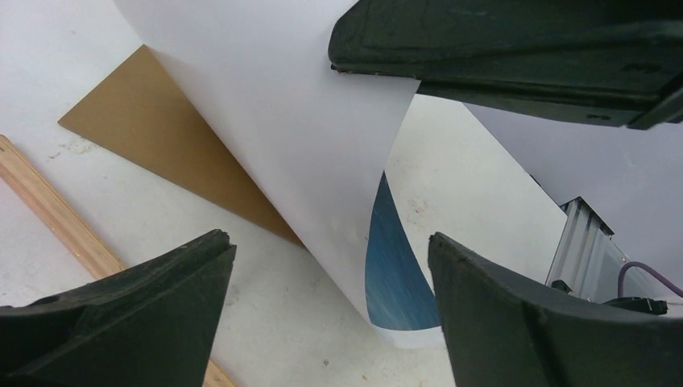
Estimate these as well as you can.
how far left-right is the frame rail near x=48, y=210 relative to the hand
Left 0.220 metres.
What is the separation between the fingertips and the brown cardboard board near x=161, y=137?
About 0.271 metres.
Give the along-axis distance from the fingertip plane to the frame rail near x=48, y=210.
About 0.077 metres.
